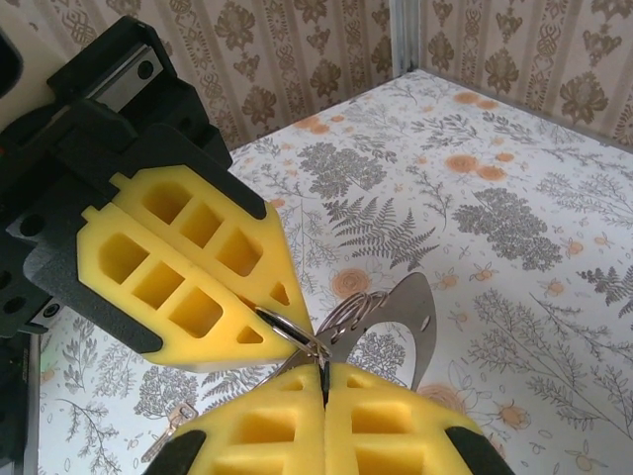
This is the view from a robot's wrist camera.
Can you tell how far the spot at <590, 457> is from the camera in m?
approximately 0.262 m
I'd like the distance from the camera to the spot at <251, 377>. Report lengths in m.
approximately 0.350 m
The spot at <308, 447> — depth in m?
approximately 0.058 m
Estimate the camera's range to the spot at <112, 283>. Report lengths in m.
approximately 0.094 m
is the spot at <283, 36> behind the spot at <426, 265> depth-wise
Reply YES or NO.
YES
